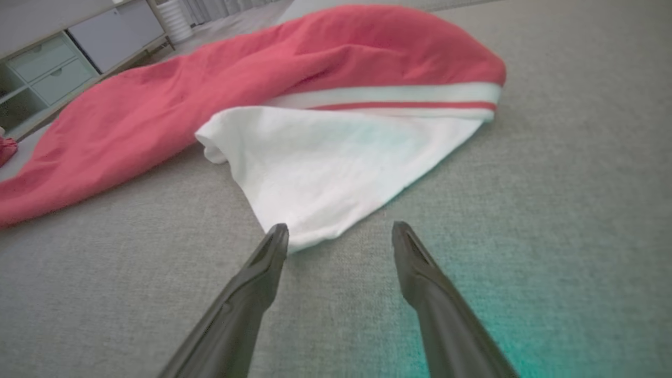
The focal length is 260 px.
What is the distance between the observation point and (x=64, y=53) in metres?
1.575

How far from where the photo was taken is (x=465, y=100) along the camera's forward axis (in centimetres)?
13.0

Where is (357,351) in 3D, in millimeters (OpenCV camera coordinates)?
(8, 53, 97)

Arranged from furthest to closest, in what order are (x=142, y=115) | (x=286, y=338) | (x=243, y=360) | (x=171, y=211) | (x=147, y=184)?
(x=142, y=115) > (x=147, y=184) > (x=171, y=211) > (x=286, y=338) > (x=243, y=360)

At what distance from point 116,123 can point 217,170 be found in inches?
6.93

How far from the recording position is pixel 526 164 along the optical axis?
0.385 feet

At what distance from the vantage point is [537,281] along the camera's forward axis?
0.093 metres

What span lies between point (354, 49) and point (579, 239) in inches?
5.34

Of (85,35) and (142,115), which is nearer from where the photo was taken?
(142,115)

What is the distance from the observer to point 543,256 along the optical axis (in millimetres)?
96

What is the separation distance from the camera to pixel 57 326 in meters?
0.134

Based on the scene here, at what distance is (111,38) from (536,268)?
284.6cm

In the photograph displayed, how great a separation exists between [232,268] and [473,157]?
129 mm

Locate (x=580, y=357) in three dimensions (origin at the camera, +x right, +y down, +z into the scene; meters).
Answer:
(0.078, 0.047, 0.079)

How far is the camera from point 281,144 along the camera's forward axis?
0.476 feet

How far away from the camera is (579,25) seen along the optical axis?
0.186 metres

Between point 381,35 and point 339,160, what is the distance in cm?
7.1

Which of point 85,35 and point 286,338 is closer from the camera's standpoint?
point 286,338

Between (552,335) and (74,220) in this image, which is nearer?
(552,335)

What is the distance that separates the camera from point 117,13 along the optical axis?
1.898 metres

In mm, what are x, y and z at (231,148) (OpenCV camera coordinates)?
(-58, -34, 142)

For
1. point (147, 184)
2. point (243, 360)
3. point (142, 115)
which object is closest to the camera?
point (243, 360)

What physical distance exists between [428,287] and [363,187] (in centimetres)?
6.3
